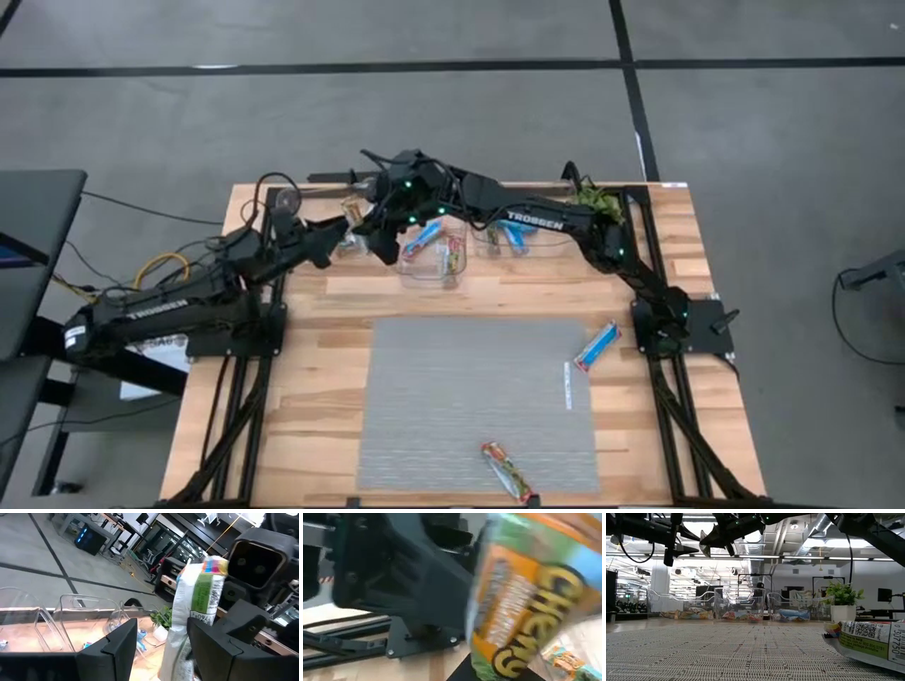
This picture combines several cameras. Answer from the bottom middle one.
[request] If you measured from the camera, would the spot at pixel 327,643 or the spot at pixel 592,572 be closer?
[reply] the spot at pixel 592,572
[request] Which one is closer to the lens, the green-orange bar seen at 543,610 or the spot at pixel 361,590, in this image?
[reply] the green-orange bar seen at 543,610
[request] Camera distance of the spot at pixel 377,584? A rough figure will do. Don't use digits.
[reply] thirteen centimetres
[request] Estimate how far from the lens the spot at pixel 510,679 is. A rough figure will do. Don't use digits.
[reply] eight centimetres
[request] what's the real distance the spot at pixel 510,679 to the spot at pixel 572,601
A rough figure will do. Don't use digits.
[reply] three centimetres
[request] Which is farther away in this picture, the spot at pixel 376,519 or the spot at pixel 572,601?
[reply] the spot at pixel 376,519
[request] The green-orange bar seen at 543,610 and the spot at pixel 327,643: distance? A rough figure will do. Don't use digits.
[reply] forty-five centimetres
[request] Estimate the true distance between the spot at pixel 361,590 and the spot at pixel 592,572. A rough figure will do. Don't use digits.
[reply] ten centimetres
